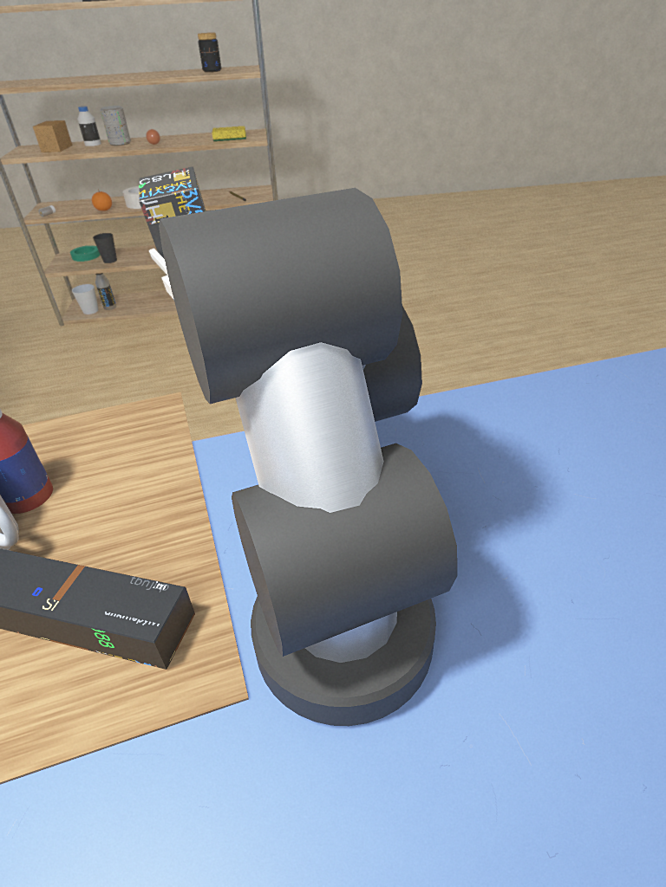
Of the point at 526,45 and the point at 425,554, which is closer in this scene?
the point at 425,554

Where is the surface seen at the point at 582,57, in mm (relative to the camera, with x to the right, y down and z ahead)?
(1350, -2092, 2993)

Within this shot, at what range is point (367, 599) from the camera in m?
0.307

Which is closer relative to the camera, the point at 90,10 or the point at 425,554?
the point at 425,554

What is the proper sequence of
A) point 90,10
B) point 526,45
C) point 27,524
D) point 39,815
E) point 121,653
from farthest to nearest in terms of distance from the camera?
1. point 526,45
2. point 90,10
3. point 27,524
4. point 121,653
5. point 39,815

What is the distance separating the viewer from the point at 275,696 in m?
0.380

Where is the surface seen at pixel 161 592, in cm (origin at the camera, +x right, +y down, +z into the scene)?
(-12.6, 11.0, 40.8)

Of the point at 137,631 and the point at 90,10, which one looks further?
the point at 90,10

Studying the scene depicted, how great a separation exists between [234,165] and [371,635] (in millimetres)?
3292

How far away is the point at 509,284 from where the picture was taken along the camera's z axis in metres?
2.317

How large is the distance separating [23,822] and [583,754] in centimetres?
34.5

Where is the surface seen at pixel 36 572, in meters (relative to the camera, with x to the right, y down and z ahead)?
(-0.229, 0.100, 0.427)

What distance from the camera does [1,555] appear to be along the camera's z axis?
1.448ft

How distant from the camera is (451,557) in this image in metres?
0.318

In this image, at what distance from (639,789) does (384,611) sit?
0.189 metres

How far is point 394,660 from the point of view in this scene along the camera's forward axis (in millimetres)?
365

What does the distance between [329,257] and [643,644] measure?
35.4 centimetres

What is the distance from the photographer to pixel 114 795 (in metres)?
0.341

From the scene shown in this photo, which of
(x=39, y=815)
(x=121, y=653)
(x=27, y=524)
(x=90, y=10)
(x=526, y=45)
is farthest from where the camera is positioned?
(x=526, y=45)

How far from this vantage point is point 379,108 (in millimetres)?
3028

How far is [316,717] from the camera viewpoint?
1.186 feet

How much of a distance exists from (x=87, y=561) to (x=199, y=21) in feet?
10.272

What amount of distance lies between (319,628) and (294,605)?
2.5 cm
